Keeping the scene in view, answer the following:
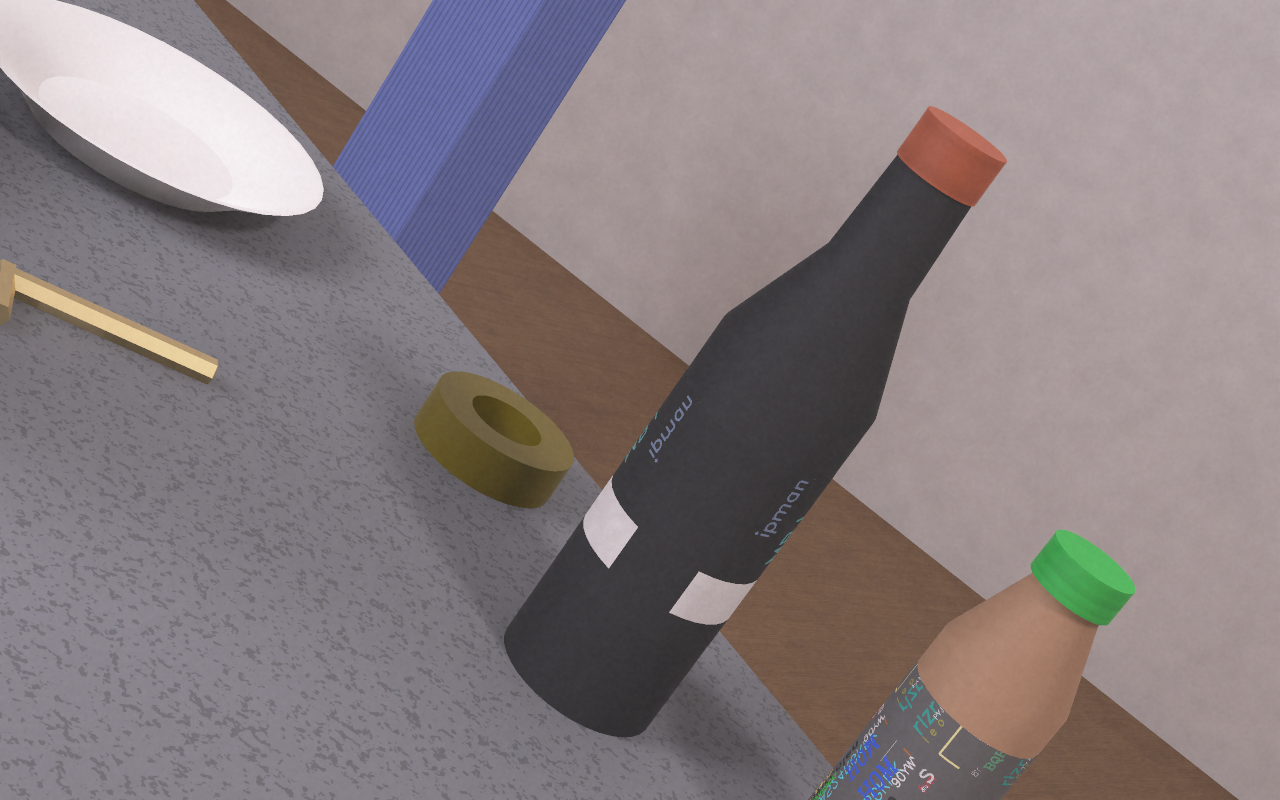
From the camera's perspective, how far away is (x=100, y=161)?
833 mm

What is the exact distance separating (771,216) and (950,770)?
10.315 ft

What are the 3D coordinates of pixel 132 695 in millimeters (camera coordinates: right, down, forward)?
(-139, 81, 567)

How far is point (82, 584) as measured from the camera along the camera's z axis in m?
0.597

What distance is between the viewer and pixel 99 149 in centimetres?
81.1

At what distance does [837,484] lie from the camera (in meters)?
3.772

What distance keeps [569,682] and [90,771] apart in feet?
0.652

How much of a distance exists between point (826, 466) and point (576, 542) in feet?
0.296

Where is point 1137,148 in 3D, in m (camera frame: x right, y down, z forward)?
(0.842, -0.426, 3.505)

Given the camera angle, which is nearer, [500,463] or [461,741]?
[461,741]

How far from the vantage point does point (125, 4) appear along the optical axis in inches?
40.74

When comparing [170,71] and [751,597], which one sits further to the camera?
[751,597]

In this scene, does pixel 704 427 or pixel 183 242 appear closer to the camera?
pixel 704 427

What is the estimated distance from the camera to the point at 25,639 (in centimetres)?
56.0

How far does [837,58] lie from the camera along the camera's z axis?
366.4 cm

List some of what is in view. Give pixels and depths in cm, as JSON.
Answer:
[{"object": "bottle", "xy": [741, 448], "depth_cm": 65.7}]

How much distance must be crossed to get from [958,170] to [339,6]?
11.459ft

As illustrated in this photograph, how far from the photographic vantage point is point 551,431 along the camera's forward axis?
0.840 meters
